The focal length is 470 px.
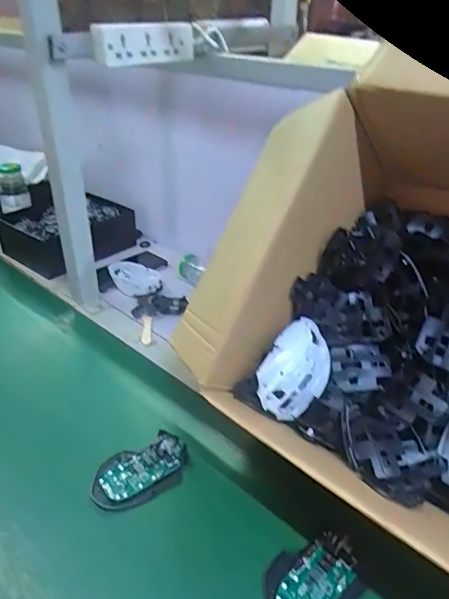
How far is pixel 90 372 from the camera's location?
75.2 cm

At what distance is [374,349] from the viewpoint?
1.742 ft

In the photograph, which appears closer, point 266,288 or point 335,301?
point 266,288

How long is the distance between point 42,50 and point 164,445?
1.831ft

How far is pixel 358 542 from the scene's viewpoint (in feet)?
1.902

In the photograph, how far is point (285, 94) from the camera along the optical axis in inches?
30.06

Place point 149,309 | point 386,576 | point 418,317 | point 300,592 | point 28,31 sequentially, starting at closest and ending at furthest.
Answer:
1. point 300,592
2. point 418,317
3. point 386,576
4. point 28,31
5. point 149,309

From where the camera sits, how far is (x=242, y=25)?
0.850m

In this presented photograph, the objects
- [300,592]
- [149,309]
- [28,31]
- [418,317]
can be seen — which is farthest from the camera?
[149,309]

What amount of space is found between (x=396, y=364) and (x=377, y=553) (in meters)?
0.243

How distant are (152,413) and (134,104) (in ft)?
1.809

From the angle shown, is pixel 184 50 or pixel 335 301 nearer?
pixel 335 301

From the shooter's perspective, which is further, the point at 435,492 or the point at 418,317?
the point at 418,317

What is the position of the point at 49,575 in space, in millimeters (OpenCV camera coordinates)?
(-174, 275, 464)

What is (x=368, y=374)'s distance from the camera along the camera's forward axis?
519mm

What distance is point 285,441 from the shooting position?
489 mm

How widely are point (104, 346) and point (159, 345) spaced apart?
9.1 centimetres

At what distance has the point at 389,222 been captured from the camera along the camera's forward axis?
58.1cm

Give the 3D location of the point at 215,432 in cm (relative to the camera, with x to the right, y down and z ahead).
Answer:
(-1.4, 20.0, 70.1)

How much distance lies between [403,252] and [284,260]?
160 mm

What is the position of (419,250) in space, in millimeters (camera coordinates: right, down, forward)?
(236, -60, 565)

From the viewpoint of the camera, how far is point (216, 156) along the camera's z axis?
84.9 cm

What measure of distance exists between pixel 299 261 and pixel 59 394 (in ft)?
1.448
